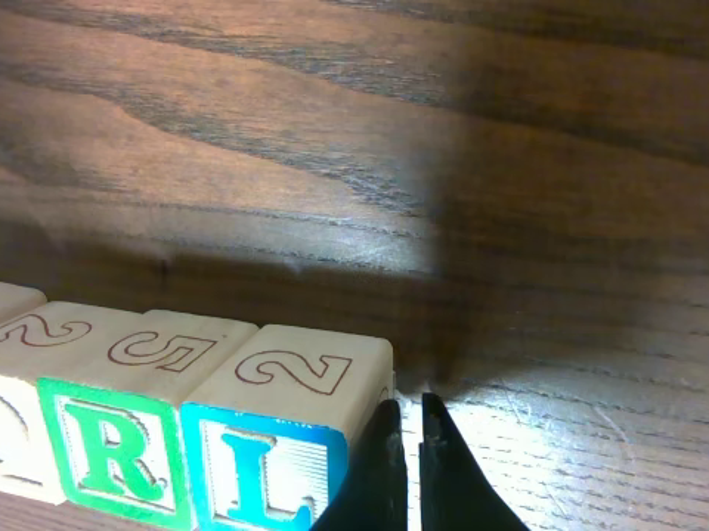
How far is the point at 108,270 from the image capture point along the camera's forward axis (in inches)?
4.65

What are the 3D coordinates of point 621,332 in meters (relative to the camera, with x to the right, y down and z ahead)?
(0.049, 0.012, 0.085)

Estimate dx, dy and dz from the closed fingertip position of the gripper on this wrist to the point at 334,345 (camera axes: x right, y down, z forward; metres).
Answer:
(-0.012, -0.018, 0.003)

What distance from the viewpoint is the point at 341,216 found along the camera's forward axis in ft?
0.311

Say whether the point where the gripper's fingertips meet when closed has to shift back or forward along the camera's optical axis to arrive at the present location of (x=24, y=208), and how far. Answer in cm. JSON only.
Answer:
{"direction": "forward", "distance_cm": 2.6}

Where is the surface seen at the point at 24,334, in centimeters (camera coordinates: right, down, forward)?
(-6.9, 1.4, 10.6)

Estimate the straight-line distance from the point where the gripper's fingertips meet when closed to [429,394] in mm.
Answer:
11

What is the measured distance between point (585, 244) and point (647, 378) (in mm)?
29

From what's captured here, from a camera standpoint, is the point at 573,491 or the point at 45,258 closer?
the point at 573,491

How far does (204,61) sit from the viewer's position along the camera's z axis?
9.4 centimetres

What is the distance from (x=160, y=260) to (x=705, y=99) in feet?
0.361

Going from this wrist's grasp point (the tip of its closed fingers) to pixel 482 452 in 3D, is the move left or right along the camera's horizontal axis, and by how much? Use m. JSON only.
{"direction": "right", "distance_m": 0.020}

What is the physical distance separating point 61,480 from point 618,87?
12.4 cm

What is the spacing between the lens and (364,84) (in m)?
0.085

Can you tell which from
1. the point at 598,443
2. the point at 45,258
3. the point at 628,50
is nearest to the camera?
the point at 628,50

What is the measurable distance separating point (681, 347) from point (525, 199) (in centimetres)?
3.9

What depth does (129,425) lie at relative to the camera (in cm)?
8.8

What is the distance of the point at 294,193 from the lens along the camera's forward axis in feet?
0.316

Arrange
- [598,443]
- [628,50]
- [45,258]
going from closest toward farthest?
[628,50] < [598,443] < [45,258]

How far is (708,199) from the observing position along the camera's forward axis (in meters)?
0.073

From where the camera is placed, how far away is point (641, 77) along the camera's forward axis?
0.234 ft

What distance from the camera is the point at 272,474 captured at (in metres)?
0.082

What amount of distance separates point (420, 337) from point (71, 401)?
0.065 meters

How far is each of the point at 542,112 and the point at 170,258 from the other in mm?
84

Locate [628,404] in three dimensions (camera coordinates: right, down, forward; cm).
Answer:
(5.3, 2.7, 8.8)

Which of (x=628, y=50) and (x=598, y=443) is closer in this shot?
(x=628, y=50)

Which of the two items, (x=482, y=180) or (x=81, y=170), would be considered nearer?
(x=482, y=180)
